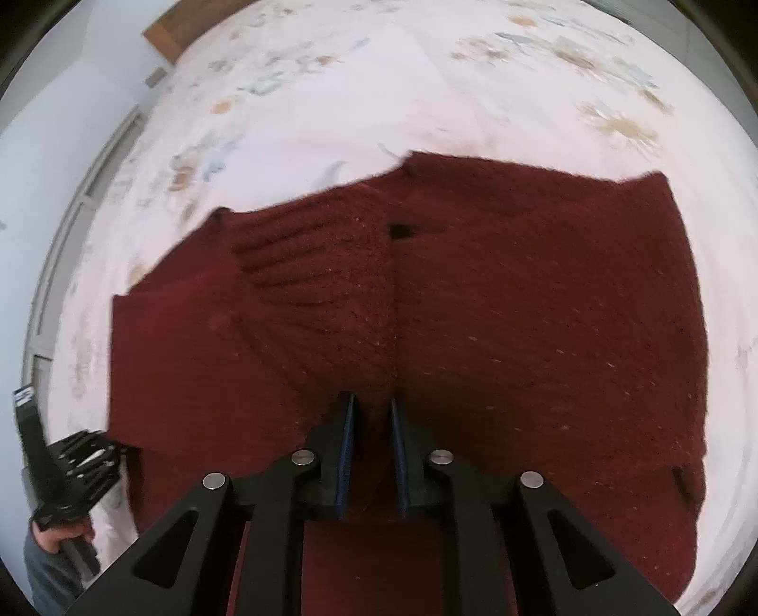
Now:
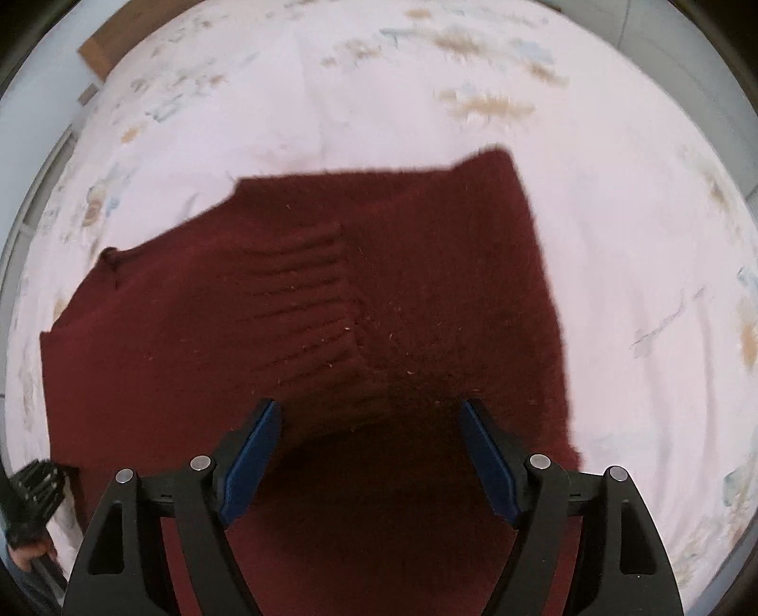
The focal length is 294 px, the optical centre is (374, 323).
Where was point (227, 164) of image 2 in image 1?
[376, 137]
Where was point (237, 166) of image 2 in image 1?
[390, 140]
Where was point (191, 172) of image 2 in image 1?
[325, 141]
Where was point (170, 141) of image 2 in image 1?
[284, 112]
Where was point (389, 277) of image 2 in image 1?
[591, 276]
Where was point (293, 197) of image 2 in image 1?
[482, 180]
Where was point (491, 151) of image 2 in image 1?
[656, 175]
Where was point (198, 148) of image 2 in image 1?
[328, 119]
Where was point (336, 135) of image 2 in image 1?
[499, 128]
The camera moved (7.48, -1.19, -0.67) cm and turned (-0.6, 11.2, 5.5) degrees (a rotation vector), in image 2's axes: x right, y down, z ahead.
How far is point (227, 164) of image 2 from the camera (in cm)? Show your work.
Same point in image 1: (376, 137)
Lens distortion: too large to triangulate
Depth ≈ 20.5 cm
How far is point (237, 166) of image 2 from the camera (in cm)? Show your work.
Same point in image 1: (390, 140)
Lens distortion: too large to triangulate
Depth ≈ 20.1 cm
